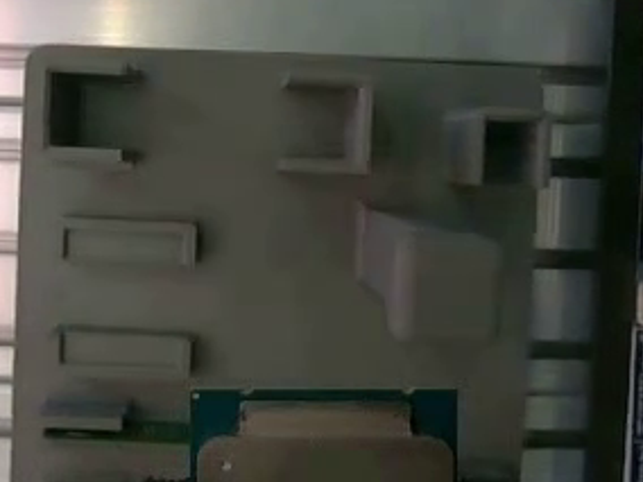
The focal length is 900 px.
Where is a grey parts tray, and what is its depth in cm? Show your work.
Location: (250, 222)
Edge pixels: (19, 291), (526, 310)
Size in the image = √((526 − 19)² + (310 − 291)²) = 507 px
True size ≈ 21.4 cm
Depth = focal length × true size ÷ size in the image = 900 × 21.4 ÷ 507 = 38.0 cm
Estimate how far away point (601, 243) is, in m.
0.377
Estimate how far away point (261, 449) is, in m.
0.142
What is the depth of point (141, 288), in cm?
37.4
